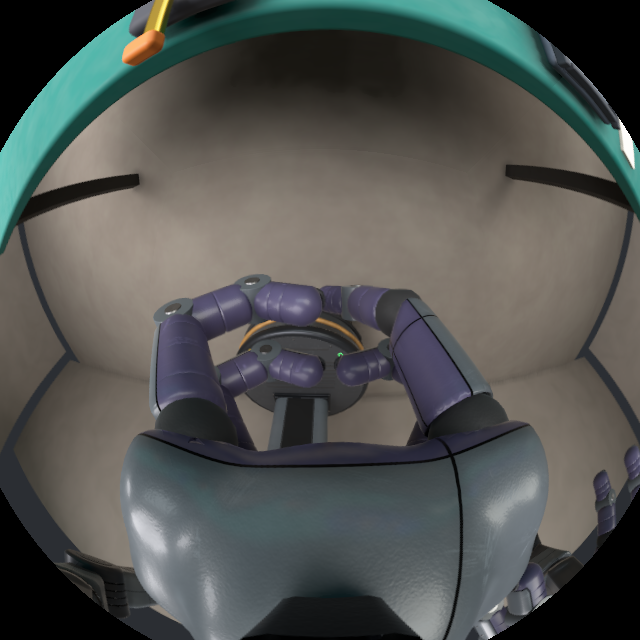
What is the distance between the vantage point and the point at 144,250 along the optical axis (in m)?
0.81

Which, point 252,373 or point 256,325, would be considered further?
point 256,325

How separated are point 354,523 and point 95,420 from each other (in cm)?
225.0

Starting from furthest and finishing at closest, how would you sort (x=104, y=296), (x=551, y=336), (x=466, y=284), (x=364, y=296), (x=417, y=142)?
(x=551, y=336) → (x=104, y=296) → (x=466, y=284) → (x=417, y=142) → (x=364, y=296)

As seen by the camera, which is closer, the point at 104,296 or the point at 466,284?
the point at 466,284

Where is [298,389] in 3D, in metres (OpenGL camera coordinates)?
(-0.094, -0.302, -0.911)

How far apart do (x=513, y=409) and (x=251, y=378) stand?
6.117 ft

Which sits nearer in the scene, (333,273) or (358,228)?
(358,228)

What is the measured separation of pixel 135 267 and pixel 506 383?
269.1 cm

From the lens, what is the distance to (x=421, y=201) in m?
0.70

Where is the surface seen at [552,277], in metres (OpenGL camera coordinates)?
(1.484, 0.271, -0.795)

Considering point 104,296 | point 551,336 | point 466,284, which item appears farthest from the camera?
point 551,336

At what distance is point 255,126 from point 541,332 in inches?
84.05

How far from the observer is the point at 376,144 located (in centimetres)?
58.8

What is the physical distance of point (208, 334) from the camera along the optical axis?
0.09 metres

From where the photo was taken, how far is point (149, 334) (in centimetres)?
111.5

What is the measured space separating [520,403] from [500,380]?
278mm

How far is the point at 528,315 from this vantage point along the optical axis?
37.82 inches

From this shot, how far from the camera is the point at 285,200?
0.72 m

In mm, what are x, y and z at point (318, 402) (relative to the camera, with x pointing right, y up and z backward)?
(-6, -357, -896)

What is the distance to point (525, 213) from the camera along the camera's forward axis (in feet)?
2.09

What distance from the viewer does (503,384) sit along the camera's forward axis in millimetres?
1270

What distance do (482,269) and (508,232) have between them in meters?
0.25
